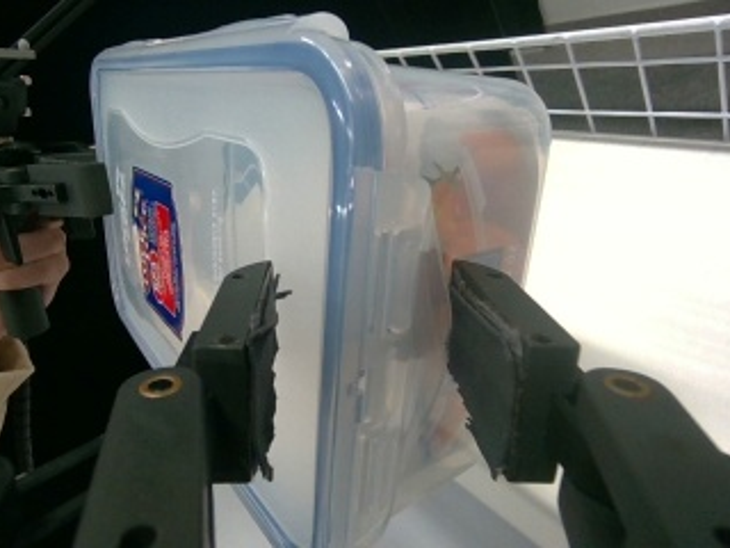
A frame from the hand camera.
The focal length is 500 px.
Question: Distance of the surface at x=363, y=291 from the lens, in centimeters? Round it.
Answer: about 9 cm

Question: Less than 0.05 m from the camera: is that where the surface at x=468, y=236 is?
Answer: no

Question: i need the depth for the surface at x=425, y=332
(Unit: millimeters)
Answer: about 100 mm

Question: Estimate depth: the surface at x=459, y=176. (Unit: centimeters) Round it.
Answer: about 10 cm

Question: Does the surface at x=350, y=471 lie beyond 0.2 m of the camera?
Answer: no

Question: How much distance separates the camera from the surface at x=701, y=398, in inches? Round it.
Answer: about 13 in

